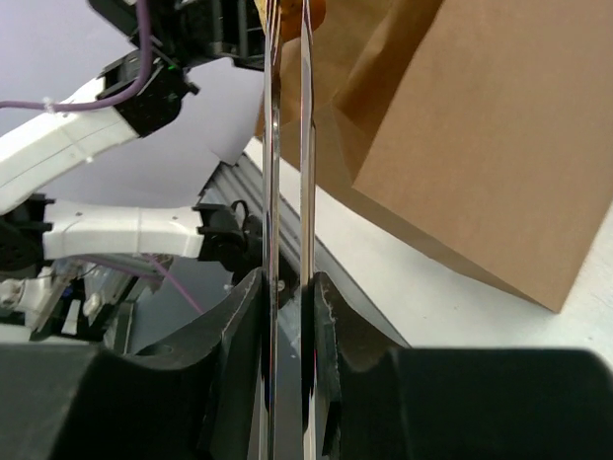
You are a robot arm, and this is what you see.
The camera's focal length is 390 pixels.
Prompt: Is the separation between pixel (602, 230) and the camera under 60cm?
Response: Yep.

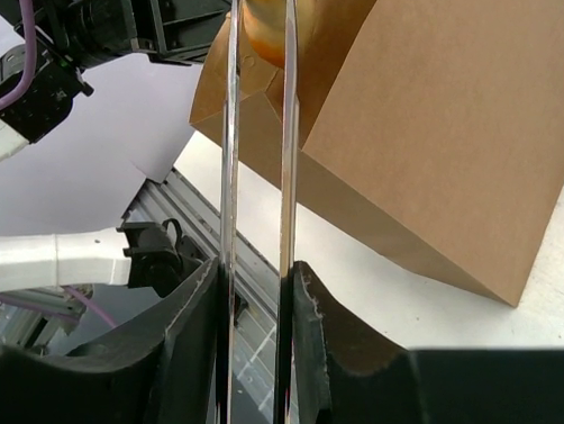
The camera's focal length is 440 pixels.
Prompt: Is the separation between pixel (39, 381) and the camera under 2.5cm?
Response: Nope.

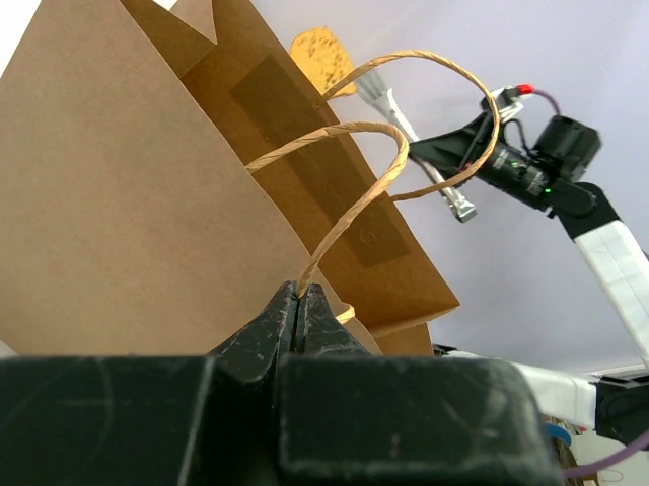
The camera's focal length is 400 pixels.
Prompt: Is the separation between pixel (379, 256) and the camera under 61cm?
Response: Yep.

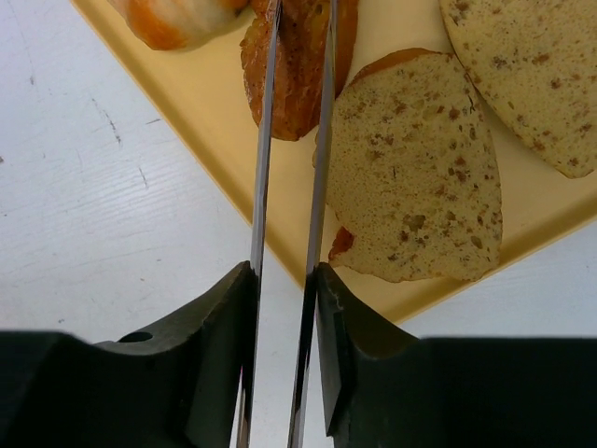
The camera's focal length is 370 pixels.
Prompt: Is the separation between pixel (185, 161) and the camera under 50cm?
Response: Yep.

